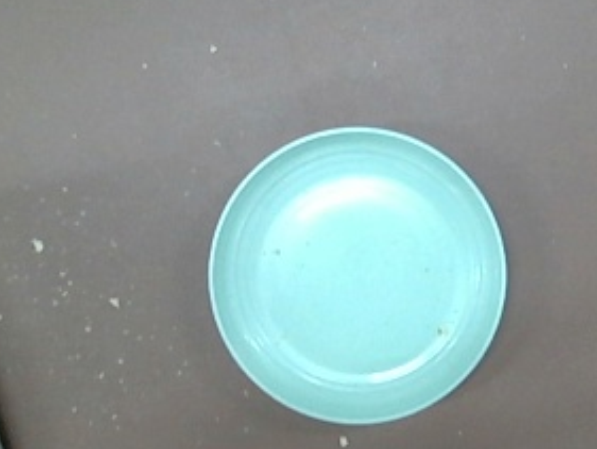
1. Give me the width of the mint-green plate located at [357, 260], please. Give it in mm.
Around 199 mm, I'd say.
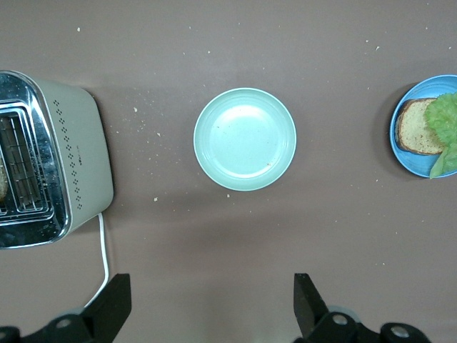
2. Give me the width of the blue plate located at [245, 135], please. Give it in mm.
Around 197 mm, I'd say.
